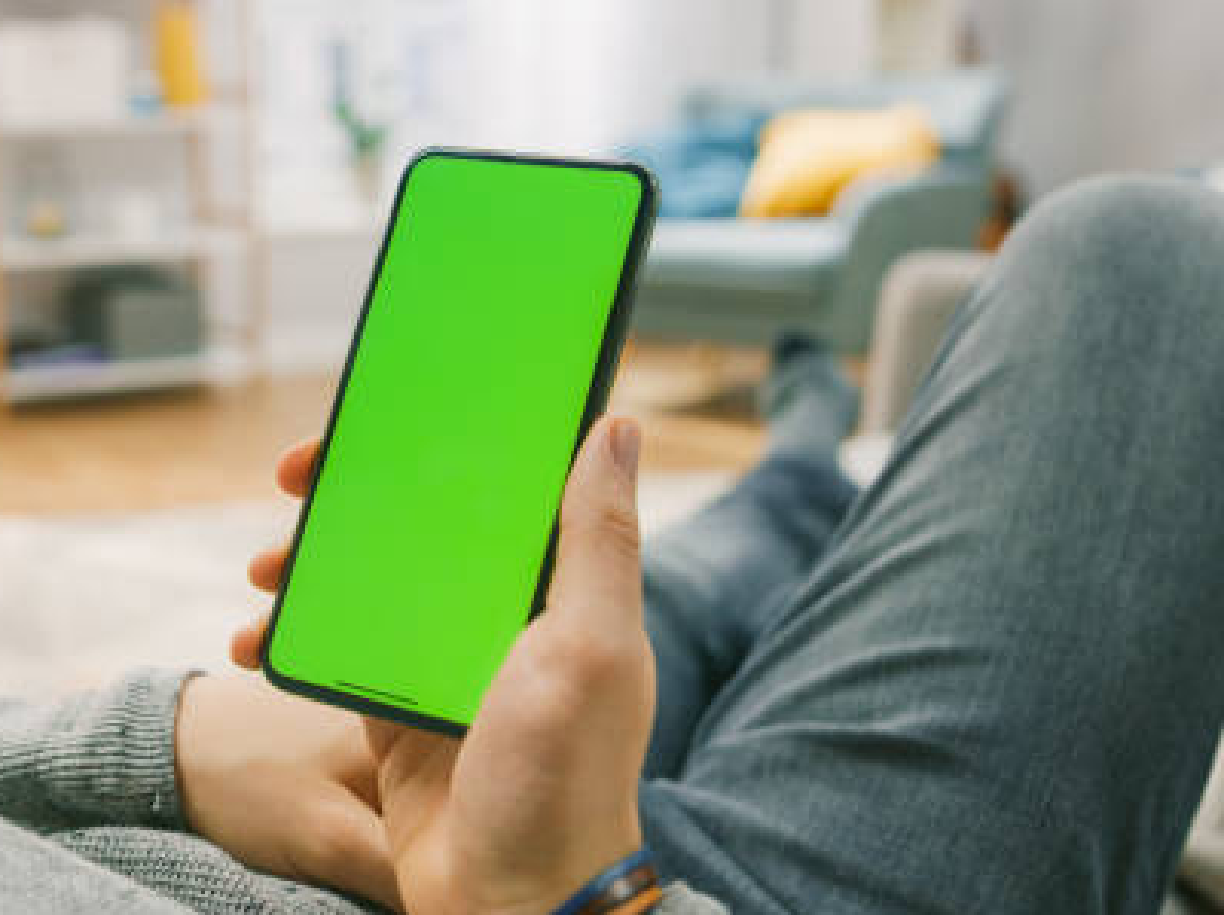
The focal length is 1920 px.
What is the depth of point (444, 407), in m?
1.02
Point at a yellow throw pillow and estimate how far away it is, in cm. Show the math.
Pixel: (831, 157)
Edges: (746, 184), (932, 123)
Span in the image = sqrt((932 - 746)**2 + (184 - 123)**2) = 196 px
Actual span ~ 37.8 cm
Distance = focal length * actual span / span in the image = 1920 * 37.8 / 196 = 370.3 cm
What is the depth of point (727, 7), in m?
4.75
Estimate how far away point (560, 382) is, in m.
0.99
